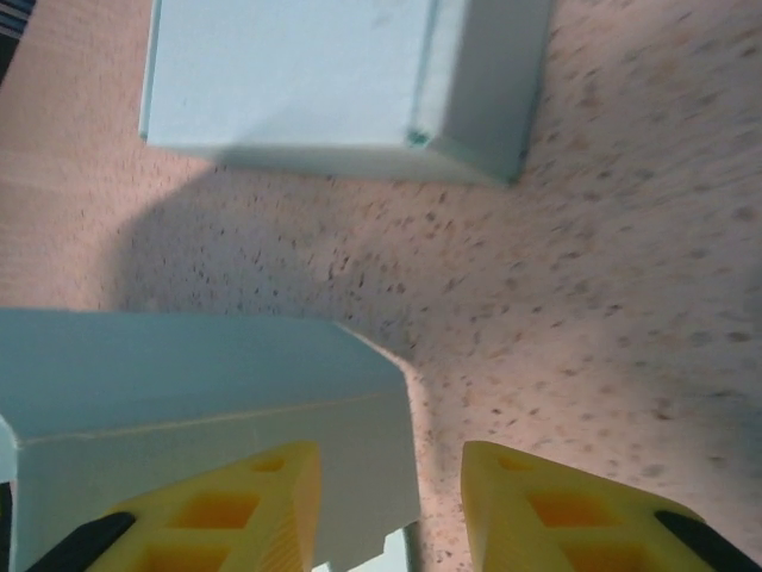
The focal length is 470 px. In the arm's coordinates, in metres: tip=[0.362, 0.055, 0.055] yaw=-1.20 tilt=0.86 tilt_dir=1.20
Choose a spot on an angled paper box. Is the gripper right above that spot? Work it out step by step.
Angled paper box: at (417, 89)
Where the gripper would land: (498, 425)
Offset right in the picture ≈ 0.007 m (measured parallel to the ground, though from here the point appears left of the landing spot)
Offset up in the picture ≈ 0.076 m
Picture right, in the arm's axes = (cos(yaw), sin(yaw)) = (cos(-1.20), sin(-1.20)) = (0.362, -0.932)
Picture up, in the arm's axes = (-sin(yaw), cos(yaw)) = (0.932, 0.362)
Move = offset right × picture right + offset up × picture up = 0.007 × (0.362, -0.932) + 0.076 × (0.932, 0.362) = (0.073, 0.021) m
Target = tip + move = (0.362, 0.055) + (0.073, 0.021) = (0.435, 0.076) m
Distance to move = √(0.073² + 0.021²) = 0.076 m
Lined up (within 0.02 m)? 0.076 ≥ 0.02, so no
